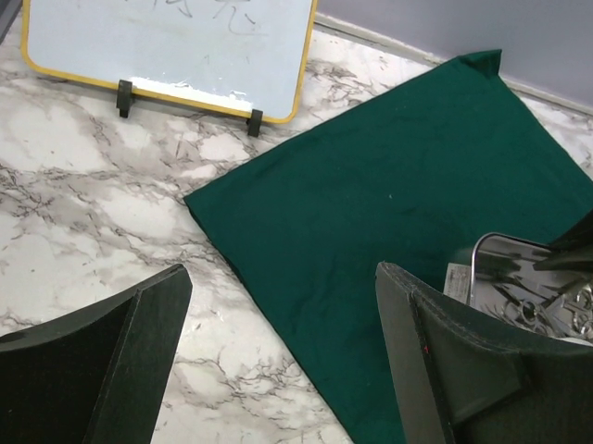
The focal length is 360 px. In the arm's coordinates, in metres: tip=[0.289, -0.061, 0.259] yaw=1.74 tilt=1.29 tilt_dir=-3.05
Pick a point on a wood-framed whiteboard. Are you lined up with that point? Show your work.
Wood-framed whiteboard: at (225, 55)
Where the gripper would land if lowered straight down: (224, 337)
Error right in the picture: about -0.029 m
Error up in the picture: about 0.302 m
Picture right, in the arm's axes = (cos(yaw), sin(yaw)) = (cos(1.74), sin(1.74)) = (-0.168, 0.986)
Picture up, in the arm's axes = (-sin(yaw), cos(yaw)) = (-0.986, -0.168)
Move = error right * picture right + error up * picture up = -0.029 * (-0.168, 0.986) + 0.302 * (-0.986, -0.168) = (-0.293, -0.079) m
New position = tip + move = (0.289, -0.061) + (-0.293, -0.079) = (-0.004, -0.140) m
Distance to move = sqrt((-0.293)^2 + (-0.079)^2) = 0.303 m
Lined up (within 0.02 m)? 0.303 >= 0.02, so no
